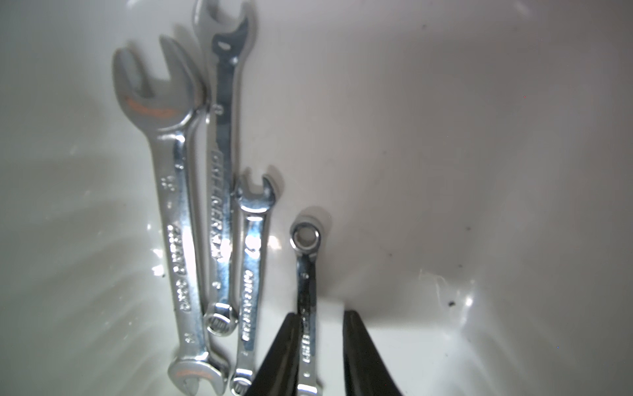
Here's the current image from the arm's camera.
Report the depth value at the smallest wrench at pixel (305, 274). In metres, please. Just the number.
0.083

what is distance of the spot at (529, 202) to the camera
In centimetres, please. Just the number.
7.1

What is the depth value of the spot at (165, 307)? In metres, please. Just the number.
0.102

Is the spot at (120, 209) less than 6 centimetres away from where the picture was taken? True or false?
False

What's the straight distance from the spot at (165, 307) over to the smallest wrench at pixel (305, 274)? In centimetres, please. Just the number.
7.1

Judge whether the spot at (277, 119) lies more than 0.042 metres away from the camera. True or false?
True

